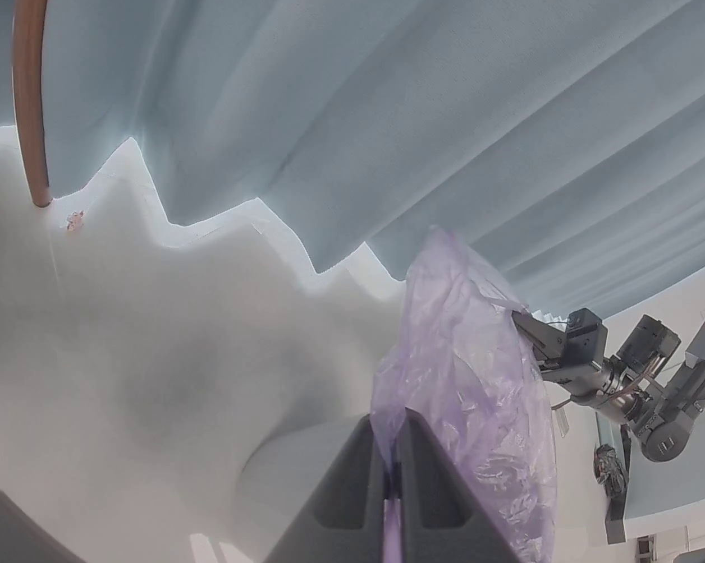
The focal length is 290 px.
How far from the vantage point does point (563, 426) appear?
2.699 feet

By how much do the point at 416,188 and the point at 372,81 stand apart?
5.11 inches

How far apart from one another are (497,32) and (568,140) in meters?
0.192

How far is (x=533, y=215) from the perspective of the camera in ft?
1.648

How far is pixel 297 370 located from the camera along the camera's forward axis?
1.269ft

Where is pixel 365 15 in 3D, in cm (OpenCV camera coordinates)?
(0.5, -23.1, 19.5)

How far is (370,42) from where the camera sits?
0.239 m

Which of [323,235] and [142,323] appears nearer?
[142,323]

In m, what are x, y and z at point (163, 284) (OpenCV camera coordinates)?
(-0.228, 0.005, 0.322)

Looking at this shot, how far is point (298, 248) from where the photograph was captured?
0.460 m

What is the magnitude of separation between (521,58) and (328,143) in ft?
0.774

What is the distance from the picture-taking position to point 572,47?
0.164 meters

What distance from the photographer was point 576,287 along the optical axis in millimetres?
917

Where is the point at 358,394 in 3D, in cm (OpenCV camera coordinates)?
(0.8, 17.2, 43.0)

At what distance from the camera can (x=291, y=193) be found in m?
0.407

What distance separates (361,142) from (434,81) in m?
0.108

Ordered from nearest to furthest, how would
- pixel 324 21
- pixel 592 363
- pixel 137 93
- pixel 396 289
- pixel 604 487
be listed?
pixel 324 21 → pixel 592 363 → pixel 137 93 → pixel 396 289 → pixel 604 487

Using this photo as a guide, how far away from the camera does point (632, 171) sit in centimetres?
35.7

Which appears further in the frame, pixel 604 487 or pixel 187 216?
pixel 604 487

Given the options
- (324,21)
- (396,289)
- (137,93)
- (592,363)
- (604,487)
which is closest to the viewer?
(324,21)

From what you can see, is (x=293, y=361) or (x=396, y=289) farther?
(x=396, y=289)

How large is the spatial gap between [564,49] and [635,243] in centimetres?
83.3

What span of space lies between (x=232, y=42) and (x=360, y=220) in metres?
0.246
